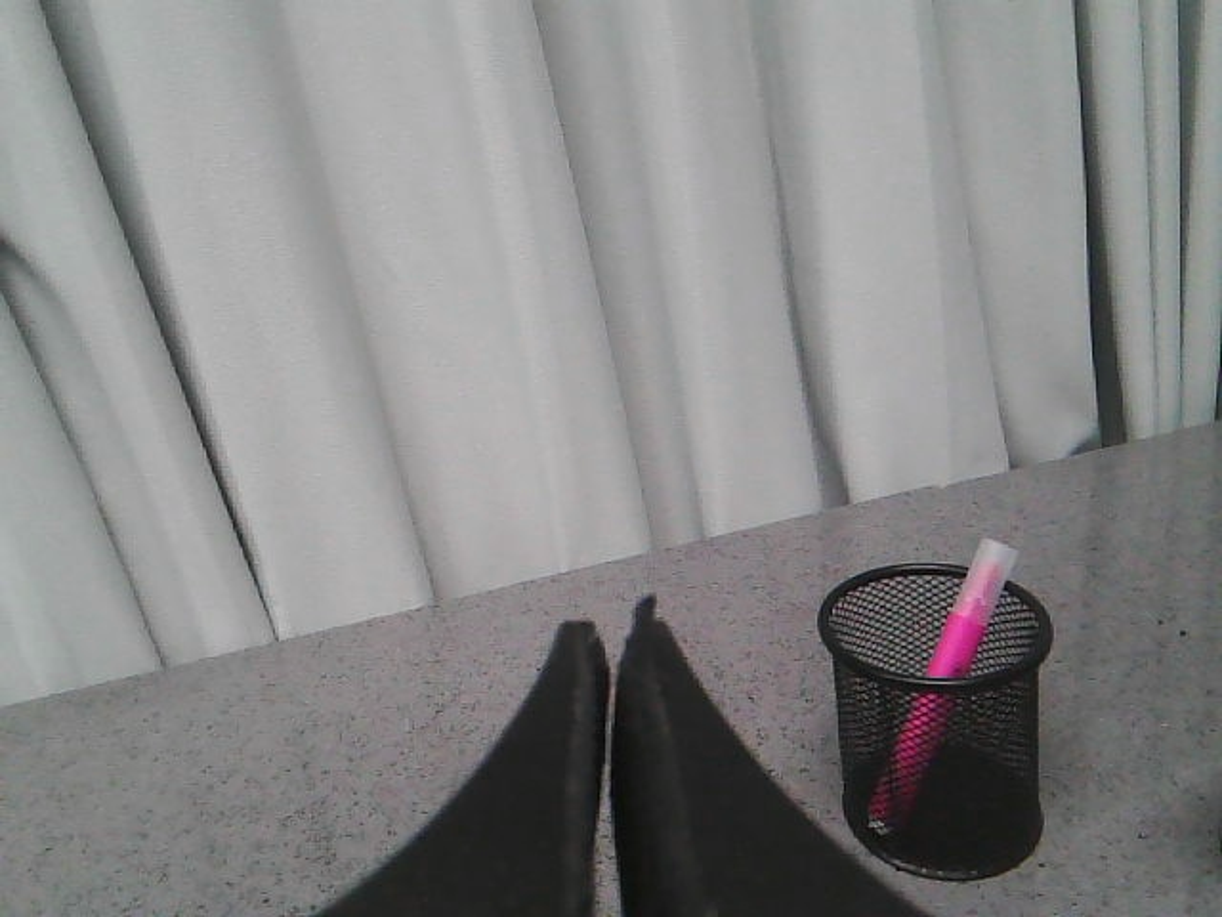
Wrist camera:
Q1. Work out how long the bin is.
[A] 0.126 metres [B] 0.085 metres
A1. [A] 0.126 metres

Q2. How long would a straight line from the pen at x=949, y=652 to the bin at x=993, y=805 be?
[A] 0.028 metres [B] 0.059 metres
A2. [B] 0.059 metres

